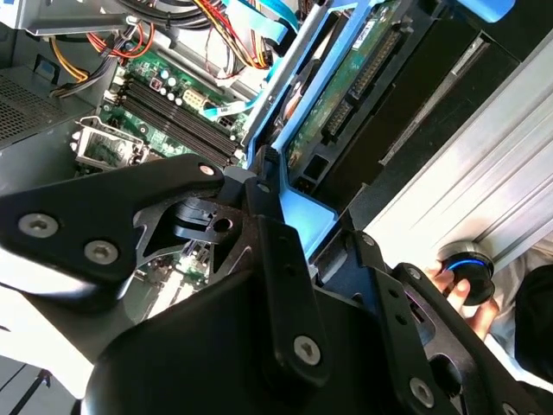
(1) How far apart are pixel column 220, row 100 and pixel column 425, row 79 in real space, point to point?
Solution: 276 mm
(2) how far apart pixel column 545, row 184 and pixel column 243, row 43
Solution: 360 mm
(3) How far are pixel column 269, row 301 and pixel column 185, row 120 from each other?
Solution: 327 mm
